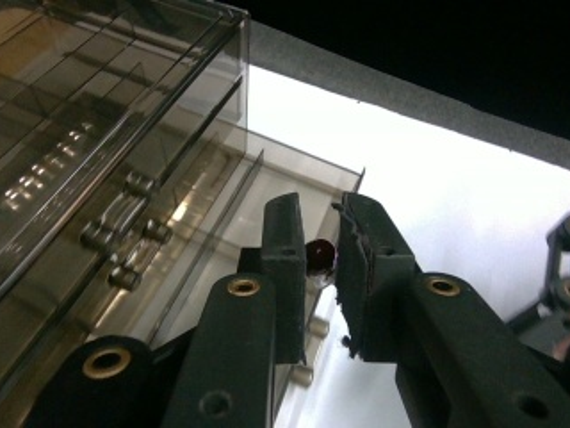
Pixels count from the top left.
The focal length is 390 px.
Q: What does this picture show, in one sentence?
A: It shows a black robot gripper with a small dark-red item between its fingertips, beside a transparent plastic case on a white surface.
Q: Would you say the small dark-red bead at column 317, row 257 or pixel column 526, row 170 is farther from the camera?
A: Farther: pixel column 526, row 170
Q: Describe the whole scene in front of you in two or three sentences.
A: My black gripper fingers reach in from the bottom of the view, with a small dark-red, shiny item visible between their tips. To the left is a clear plastic case with compartments and metal hinge-like fittings. Behind it is a bright white surface, with a grey edge and a dark area beyond.
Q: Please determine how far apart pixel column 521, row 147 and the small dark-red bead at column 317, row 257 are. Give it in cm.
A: Somewhere around 133.7 centimeters.
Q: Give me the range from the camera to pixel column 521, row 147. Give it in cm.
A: The depth is 119.9 centimeters.
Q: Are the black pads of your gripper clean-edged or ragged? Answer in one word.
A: Ragged
